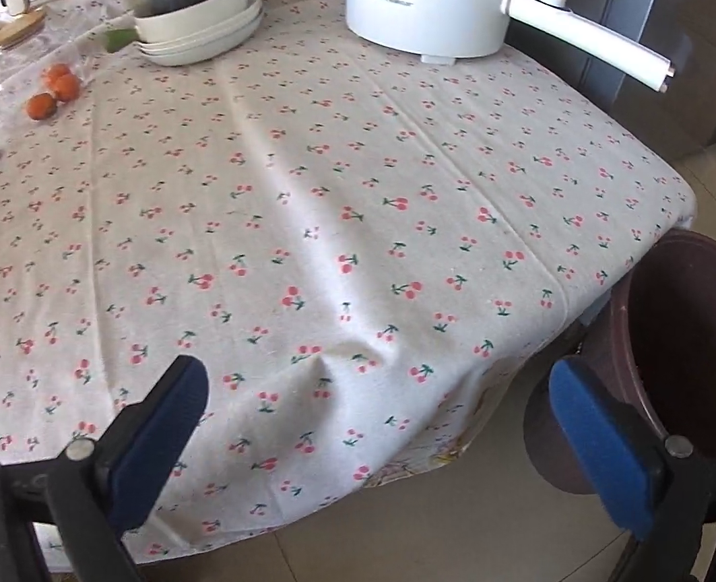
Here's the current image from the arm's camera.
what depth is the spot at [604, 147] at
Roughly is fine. The camera is 35 cm from the spot at [604, 147].
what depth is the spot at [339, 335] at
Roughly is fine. The camera is 25 cm from the spot at [339, 335].
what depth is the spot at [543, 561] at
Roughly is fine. The camera is 42 cm from the spot at [543, 561].
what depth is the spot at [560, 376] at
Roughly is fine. The camera is 10 cm from the spot at [560, 376].
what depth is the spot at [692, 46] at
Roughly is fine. The camera is 43 cm from the spot at [692, 46].
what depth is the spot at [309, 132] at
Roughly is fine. The camera is 34 cm from the spot at [309, 132].
